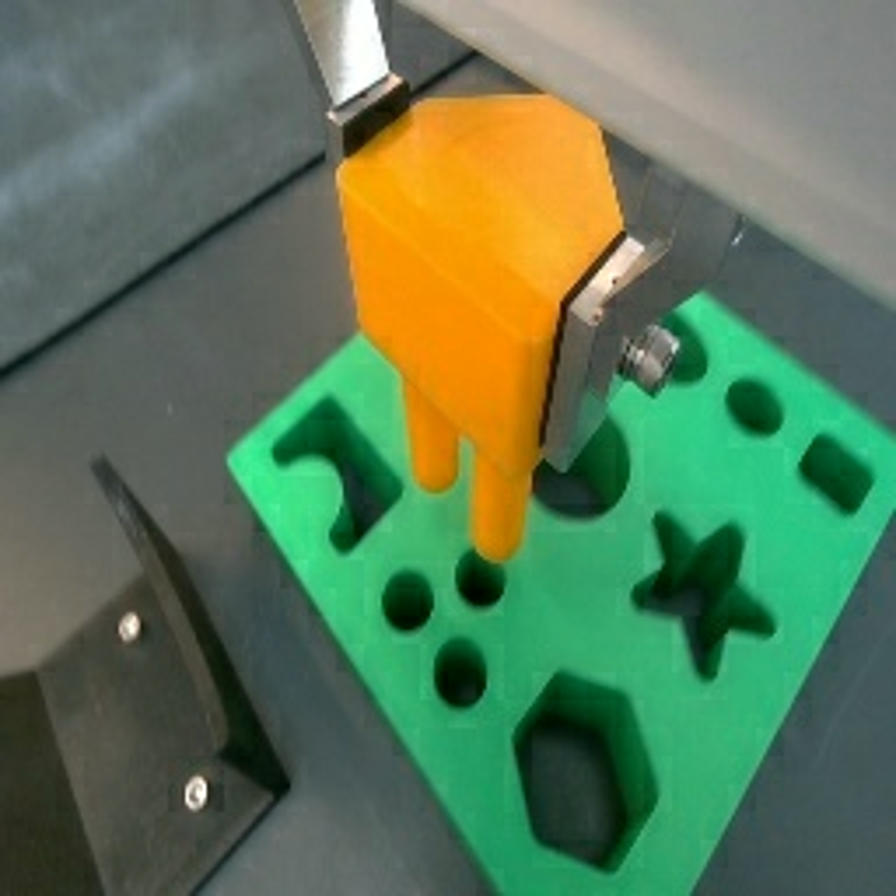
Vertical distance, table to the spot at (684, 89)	22.9 centimetres
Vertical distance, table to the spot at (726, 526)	4.9 centimetres
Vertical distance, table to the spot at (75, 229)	3.2 centimetres
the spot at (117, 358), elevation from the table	0.0 centimetres
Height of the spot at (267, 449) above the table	4.9 centimetres
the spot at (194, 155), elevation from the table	3.2 centimetres
